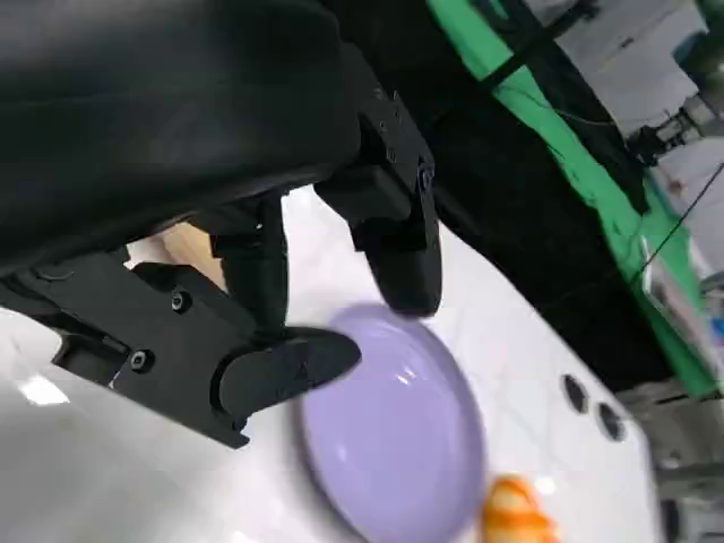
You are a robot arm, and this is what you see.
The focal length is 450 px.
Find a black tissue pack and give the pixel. There isn't a black tissue pack in this view.
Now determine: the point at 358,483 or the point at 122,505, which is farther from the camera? The point at 358,483.
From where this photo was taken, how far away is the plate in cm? 36.7 cm.
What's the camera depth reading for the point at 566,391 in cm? 61.4 cm.
